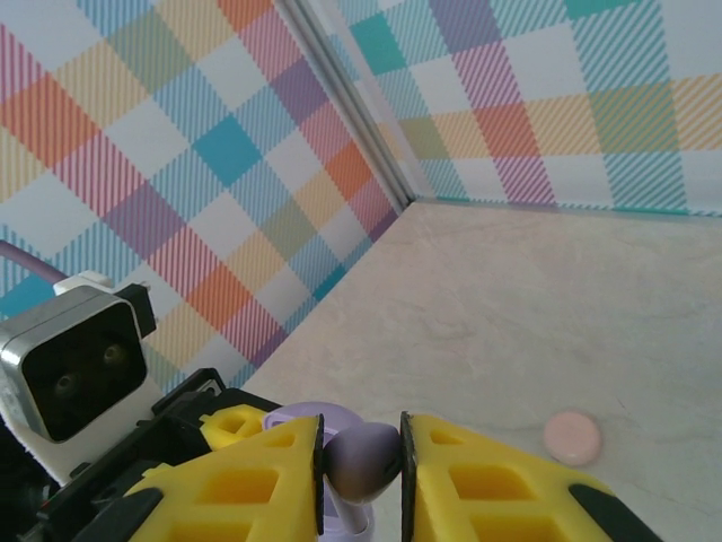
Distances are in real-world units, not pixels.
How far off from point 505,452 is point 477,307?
551 millimetres

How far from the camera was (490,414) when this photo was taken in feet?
1.57

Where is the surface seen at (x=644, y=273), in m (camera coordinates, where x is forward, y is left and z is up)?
(0.507, -0.334, -0.001)

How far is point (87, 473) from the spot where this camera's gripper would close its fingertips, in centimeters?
13.0

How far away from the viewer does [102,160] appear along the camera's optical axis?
24.60 inches

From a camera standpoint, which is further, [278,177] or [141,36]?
[278,177]

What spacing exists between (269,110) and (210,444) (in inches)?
27.00

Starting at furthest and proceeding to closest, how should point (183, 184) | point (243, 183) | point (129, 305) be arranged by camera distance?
point (243, 183)
point (183, 184)
point (129, 305)

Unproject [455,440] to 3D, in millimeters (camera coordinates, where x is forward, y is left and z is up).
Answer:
(77, -17, -29)

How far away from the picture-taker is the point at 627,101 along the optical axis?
506 millimetres

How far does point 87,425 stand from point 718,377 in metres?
0.48

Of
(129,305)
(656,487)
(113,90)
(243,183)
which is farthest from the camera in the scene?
(243,183)

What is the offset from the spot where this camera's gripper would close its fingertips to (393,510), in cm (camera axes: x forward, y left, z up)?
(36.5, -3.7, -21.2)

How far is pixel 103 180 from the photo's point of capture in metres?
0.63

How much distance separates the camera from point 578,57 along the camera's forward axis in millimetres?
509

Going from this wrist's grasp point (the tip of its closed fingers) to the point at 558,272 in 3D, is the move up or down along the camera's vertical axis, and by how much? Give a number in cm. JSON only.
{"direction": "up", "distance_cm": 3.5}

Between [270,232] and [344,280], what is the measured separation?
162mm

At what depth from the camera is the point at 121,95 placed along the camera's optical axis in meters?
0.62

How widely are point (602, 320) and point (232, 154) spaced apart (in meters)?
0.59

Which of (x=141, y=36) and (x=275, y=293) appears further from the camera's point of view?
(x=275, y=293)

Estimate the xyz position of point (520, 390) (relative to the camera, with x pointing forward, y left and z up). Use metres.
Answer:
(0.482, -0.180, -0.128)

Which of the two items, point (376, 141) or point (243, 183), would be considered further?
point (376, 141)

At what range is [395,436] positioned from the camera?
88mm

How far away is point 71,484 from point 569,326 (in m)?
0.49

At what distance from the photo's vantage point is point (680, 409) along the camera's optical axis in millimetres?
389

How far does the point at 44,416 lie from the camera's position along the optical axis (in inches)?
5.66

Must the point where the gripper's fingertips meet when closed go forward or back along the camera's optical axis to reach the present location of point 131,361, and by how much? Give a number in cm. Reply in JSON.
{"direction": "forward", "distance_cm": 7.8}
